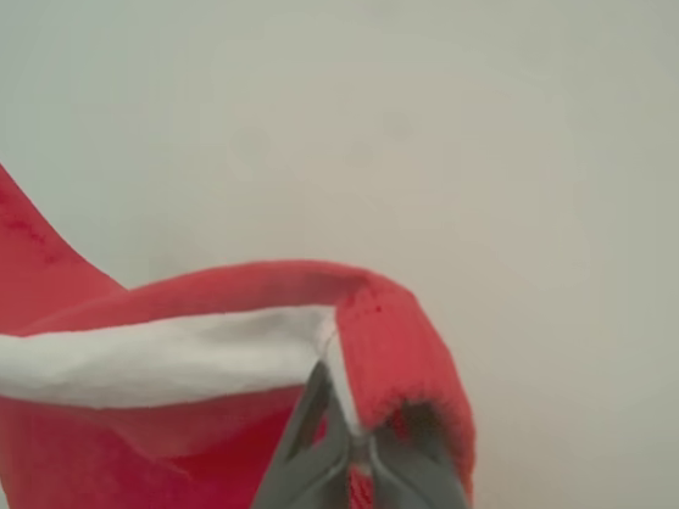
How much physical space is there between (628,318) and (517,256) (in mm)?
57

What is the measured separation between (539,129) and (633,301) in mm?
84

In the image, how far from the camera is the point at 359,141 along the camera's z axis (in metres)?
0.327

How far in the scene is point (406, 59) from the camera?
30.6 centimetres

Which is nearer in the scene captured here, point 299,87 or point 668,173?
point 668,173

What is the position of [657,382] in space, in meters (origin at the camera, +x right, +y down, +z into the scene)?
(0.136, 0.054, 0.240)

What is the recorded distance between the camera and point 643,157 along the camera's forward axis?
0.236m

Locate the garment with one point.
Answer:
[139,479]

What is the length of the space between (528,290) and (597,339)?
3.9 cm

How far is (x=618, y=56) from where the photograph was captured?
0.795 feet

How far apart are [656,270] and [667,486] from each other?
0.315ft

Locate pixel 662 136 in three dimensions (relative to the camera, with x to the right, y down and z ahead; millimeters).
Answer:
(125, -46, 232)

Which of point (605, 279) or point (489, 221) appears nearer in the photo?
point (605, 279)

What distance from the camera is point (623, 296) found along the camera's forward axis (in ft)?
0.808

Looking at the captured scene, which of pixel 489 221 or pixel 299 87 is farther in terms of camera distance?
pixel 299 87

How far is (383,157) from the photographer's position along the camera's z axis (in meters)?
0.319

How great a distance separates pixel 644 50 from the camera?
237 millimetres

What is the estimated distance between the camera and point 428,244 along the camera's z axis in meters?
0.307
